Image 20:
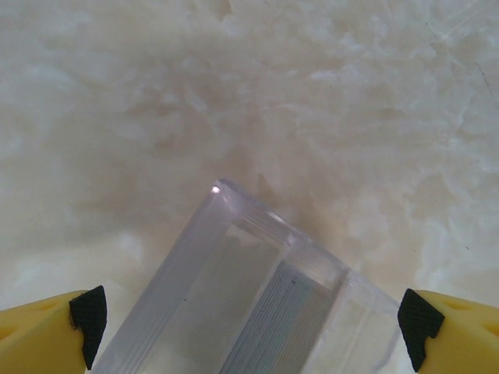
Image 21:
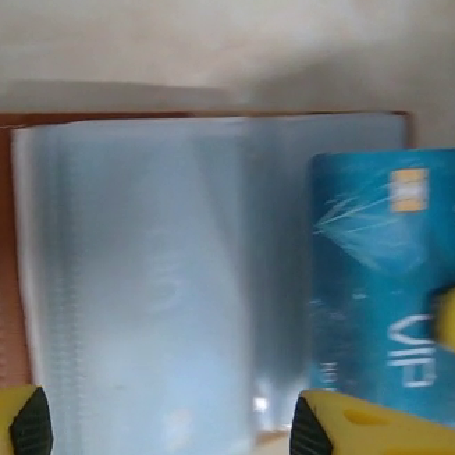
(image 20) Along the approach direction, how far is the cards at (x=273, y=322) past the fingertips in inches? 2 in
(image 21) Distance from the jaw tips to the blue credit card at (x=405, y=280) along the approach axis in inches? 2 in
